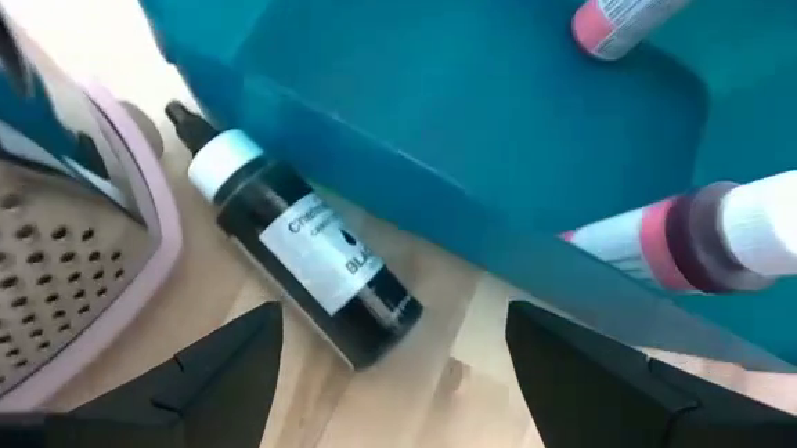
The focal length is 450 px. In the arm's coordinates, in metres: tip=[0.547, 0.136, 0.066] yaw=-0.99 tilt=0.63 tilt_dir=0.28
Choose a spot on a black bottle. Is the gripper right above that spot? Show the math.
Black bottle: at (307, 270)
Where the gripper would land: (359, 327)
Gap right in the image ≈ -0.018 m
Gap up in the image ≈ 0.019 m
Image right, in the arm's axes = (cos(yaw), sin(yaw)) = (cos(-0.99), sin(-0.99)) = (0.549, -0.836)
Image up, in the arm's axes = (-sin(yaw), cos(yaw)) = (0.836, 0.549)
Move = gap right × image right + gap up × image up = -0.018 × (0.549, -0.836) + 0.019 × (0.836, 0.549) = (0.006, 0.025) m
Goal = tip + move = (0.547, 0.136) + (0.006, 0.025) = (0.553, 0.161) m
Length of the move = √(0.006² + 0.025²) = 0.026 m
Lined up (within 0.02 m)? 0.026 ≥ 0.02, so no
